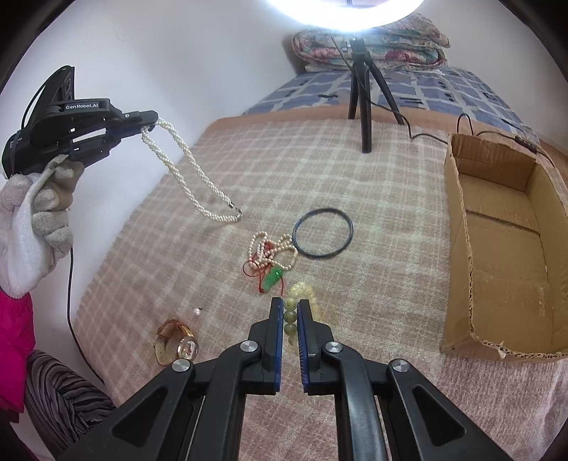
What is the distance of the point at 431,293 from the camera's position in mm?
168

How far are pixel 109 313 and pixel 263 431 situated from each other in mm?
339

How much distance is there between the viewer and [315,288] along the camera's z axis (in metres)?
0.212

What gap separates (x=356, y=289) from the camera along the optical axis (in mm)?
199

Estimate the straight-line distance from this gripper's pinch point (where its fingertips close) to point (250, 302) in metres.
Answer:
0.107

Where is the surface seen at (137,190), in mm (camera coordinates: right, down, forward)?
(-379, -145, 451)

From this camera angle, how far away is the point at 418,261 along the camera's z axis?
0.623 ft

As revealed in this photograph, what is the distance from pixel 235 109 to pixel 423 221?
28.57 inches

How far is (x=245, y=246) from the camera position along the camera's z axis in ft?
0.898

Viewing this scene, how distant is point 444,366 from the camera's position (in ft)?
0.422

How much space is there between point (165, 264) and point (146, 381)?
0.181m

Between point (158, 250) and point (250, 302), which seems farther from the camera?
point (158, 250)

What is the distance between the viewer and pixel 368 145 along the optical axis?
12.40 inches

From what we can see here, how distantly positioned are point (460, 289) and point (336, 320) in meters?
0.113

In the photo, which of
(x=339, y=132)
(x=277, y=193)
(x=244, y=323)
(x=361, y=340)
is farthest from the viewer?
(x=339, y=132)

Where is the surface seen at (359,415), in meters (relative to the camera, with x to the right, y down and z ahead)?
(0.019, 0.044, 0.042)

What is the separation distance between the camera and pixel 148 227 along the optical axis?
380 mm

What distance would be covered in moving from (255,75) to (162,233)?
0.746 m

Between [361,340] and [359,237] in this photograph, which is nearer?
[361,340]

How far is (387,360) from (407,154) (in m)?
0.296

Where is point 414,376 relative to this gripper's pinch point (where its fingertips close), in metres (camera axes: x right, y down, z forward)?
(0.041, 0.006, -0.076)

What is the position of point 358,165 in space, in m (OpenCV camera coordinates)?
(0.109, -0.121, 0.298)

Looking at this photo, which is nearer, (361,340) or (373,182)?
(361,340)

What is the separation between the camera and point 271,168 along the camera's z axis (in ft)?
1.165

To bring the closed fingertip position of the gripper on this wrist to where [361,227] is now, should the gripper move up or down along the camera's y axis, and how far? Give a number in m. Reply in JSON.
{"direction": "up", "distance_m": 0.059}

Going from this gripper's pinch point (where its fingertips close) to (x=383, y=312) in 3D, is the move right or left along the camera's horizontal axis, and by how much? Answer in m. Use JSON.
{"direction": "right", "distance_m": 0.087}

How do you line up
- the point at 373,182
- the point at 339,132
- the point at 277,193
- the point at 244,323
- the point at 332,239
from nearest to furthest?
the point at 244,323 < the point at 332,239 < the point at 373,182 < the point at 277,193 < the point at 339,132
